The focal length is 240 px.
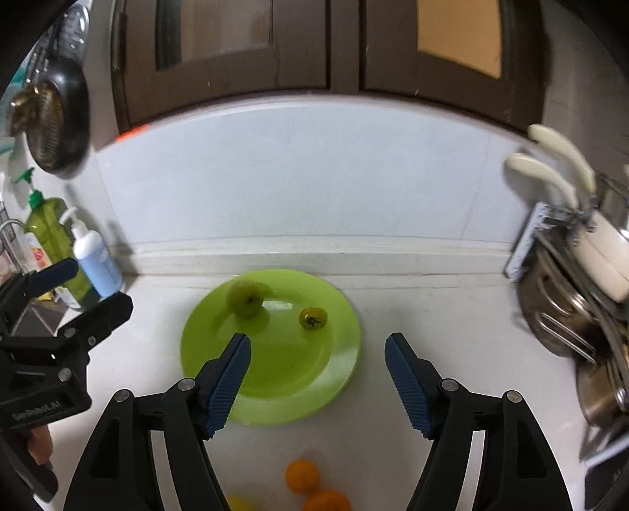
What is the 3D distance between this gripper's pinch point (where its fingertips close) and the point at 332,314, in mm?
177

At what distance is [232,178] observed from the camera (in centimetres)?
28.8

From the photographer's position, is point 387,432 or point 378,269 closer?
point 387,432

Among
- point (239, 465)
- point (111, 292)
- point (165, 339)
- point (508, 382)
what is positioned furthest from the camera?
point (111, 292)

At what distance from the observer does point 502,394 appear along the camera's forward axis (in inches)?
8.36

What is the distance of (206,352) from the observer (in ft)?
0.863

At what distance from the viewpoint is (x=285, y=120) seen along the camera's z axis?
24.0 centimetres

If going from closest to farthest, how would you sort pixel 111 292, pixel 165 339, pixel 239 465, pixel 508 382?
1. pixel 239 465
2. pixel 508 382
3. pixel 165 339
4. pixel 111 292

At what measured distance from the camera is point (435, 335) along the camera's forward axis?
29.3cm

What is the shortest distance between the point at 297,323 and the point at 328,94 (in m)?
0.314

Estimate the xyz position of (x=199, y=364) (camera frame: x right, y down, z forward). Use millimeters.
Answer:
(-141, 112, 247)

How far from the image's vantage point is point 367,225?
339 millimetres

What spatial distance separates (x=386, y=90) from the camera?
10.19 inches

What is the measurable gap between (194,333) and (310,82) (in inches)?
14.57

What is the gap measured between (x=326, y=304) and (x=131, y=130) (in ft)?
1.388

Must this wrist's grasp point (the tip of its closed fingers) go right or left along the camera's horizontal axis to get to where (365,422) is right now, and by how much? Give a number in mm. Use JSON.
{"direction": "right", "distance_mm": 49}

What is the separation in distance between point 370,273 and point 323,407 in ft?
0.722

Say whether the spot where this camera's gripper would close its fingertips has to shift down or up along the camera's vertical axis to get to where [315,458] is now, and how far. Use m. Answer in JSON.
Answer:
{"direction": "down", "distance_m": 0.149}

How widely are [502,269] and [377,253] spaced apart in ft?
0.892

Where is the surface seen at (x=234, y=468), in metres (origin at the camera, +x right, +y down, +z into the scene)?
(-0.084, 0.199, 0.171)

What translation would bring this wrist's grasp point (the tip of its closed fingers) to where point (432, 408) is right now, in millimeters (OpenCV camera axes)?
(37, 10, -64)

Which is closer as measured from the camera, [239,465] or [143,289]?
[239,465]

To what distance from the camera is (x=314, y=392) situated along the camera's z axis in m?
0.229

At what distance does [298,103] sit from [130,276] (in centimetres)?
43.4

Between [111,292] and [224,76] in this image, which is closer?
[224,76]

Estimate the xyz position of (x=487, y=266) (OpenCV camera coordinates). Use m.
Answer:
(0.314, -0.006, 0.368)

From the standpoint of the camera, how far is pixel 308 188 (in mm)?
301
